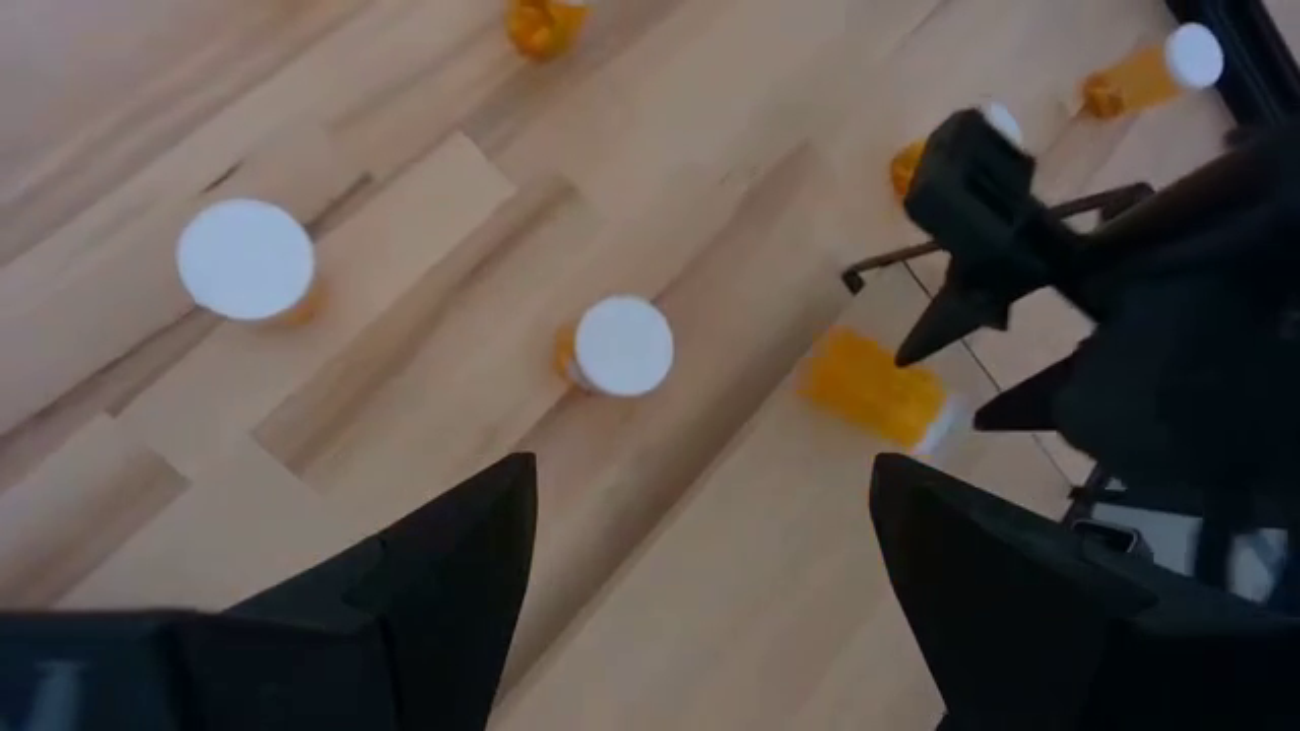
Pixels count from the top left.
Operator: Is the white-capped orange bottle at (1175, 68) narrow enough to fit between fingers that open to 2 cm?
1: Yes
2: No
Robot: 2
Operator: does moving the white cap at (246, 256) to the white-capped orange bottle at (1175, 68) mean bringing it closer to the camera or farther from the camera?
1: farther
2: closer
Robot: 1
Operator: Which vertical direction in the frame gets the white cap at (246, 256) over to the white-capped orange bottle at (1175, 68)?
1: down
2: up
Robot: 2
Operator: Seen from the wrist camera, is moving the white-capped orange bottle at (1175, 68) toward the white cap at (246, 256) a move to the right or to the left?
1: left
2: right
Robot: 1
